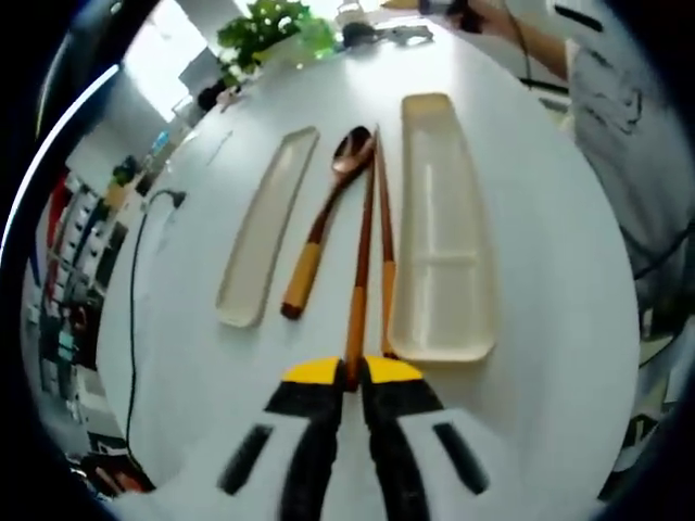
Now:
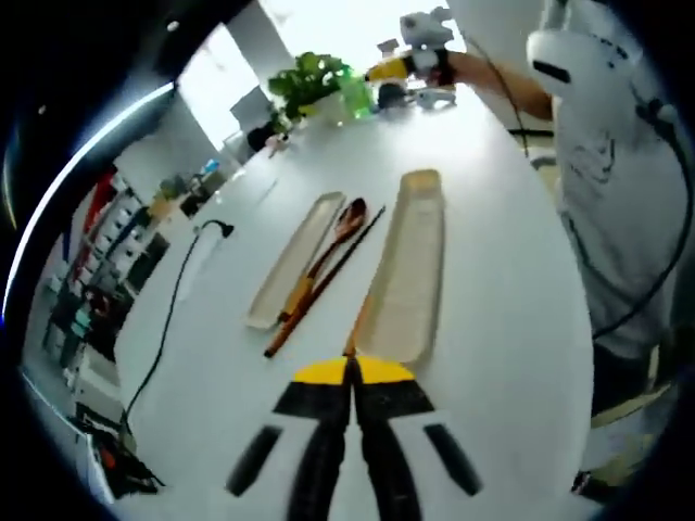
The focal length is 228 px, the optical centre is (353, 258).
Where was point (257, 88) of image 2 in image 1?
[206, 49]
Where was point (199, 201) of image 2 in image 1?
[152, 177]
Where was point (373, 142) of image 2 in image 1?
[340, 79]
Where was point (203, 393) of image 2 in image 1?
[188, 418]
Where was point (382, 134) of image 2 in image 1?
[351, 70]
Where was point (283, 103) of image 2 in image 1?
[235, 54]
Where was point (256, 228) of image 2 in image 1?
[211, 188]
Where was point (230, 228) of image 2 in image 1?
[182, 196]
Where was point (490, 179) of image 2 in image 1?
[502, 112]
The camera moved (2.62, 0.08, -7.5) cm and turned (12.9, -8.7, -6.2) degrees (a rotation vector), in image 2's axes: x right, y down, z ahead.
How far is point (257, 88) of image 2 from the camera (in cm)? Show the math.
Same point in image 1: (206, 49)
Lens distortion: too large to triangulate
Depth by eye ≈ 189.4 cm
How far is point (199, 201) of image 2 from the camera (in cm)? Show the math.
Same point in image 1: (152, 177)
Lens distortion: too large to triangulate
Depth by eye ≈ 246.4 cm
